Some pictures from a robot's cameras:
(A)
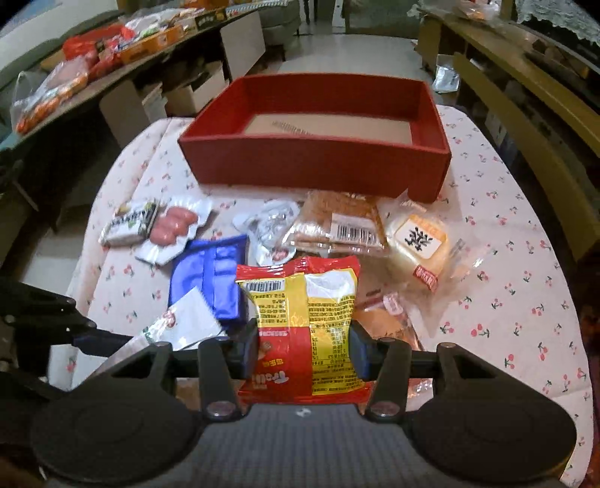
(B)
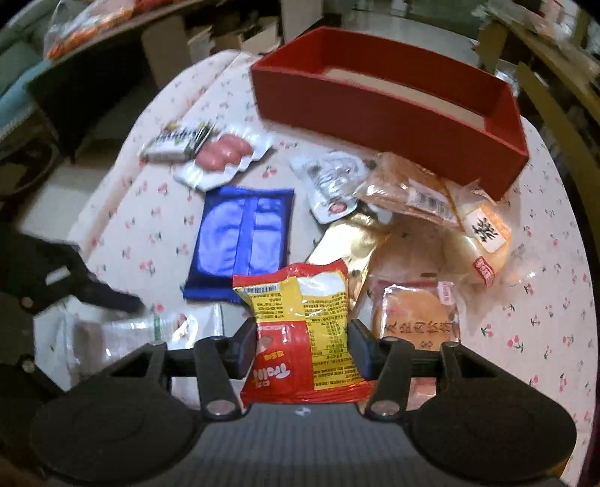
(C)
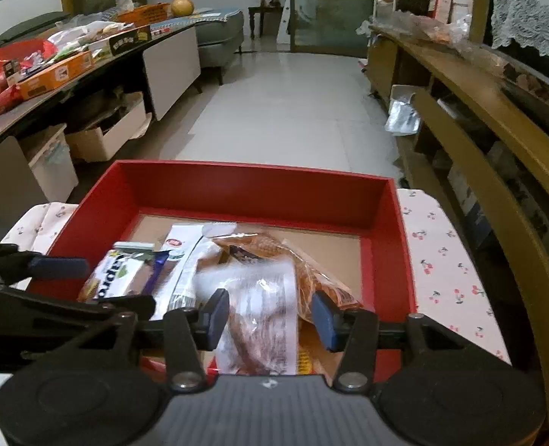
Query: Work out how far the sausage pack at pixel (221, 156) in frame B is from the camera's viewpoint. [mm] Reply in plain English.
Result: 249 mm from the camera.
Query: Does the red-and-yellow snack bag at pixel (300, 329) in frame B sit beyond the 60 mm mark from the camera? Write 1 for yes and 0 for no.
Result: 1
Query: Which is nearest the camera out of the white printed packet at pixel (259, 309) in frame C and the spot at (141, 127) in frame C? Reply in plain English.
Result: The white printed packet at pixel (259, 309) in frame C is closest.
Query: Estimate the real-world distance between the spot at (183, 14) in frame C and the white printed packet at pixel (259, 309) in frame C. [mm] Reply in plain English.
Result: roughly 1820 mm
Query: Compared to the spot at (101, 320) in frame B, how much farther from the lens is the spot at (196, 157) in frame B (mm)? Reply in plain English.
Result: By about 59 mm.
